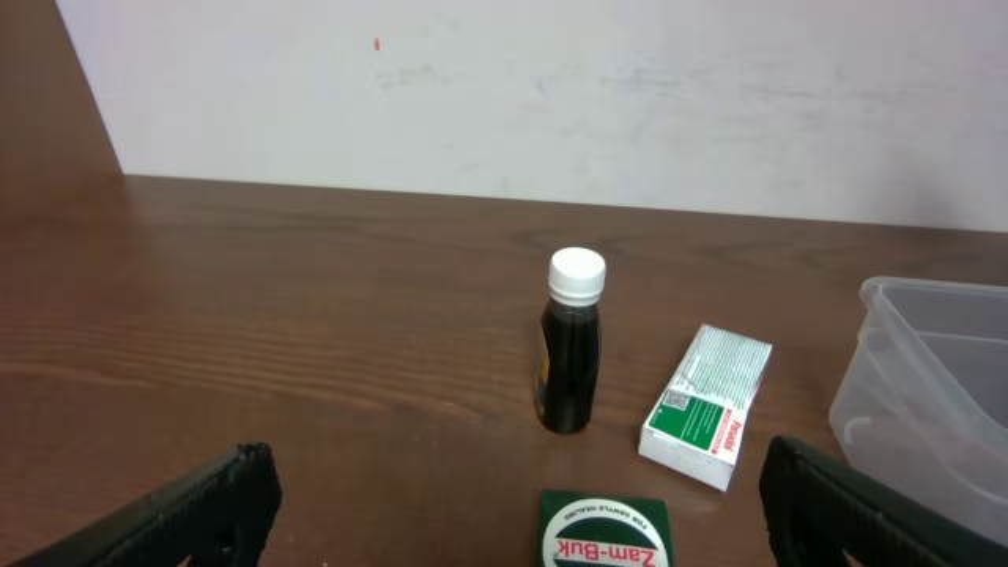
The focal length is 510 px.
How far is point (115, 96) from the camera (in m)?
0.600
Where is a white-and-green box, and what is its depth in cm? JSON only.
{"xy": [695, 426], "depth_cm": 28.7}
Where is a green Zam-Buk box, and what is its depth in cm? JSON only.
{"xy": [600, 529], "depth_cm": 23.6}
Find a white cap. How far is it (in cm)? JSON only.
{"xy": [575, 265], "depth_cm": 26.6}
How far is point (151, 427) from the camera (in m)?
0.309
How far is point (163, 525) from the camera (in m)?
0.066
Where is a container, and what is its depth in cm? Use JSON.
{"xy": [919, 411], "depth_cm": 25.9}
